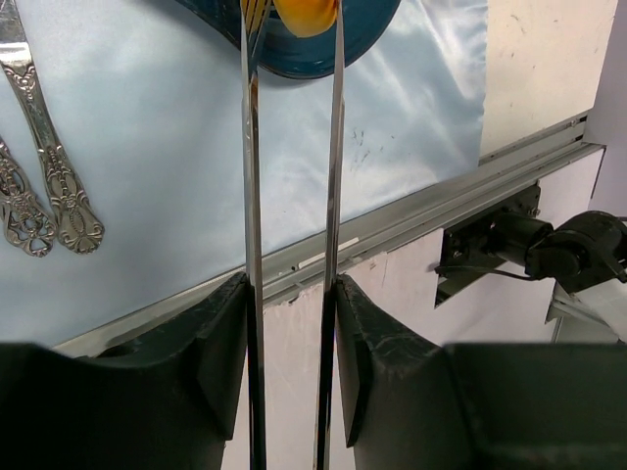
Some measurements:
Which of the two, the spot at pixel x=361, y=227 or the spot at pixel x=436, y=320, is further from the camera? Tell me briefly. The spot at pixel x=436, y=320 is the farther one.
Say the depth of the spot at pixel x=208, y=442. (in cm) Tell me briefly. The depth is 8.6 cm.
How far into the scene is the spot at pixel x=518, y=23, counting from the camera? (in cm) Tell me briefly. I'd say 40.4 cm.
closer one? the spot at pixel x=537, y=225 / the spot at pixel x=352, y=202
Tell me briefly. The spot at pixel x=352, y=202, I think.
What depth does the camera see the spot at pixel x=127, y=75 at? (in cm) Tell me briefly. Approximately 22.2 cm.
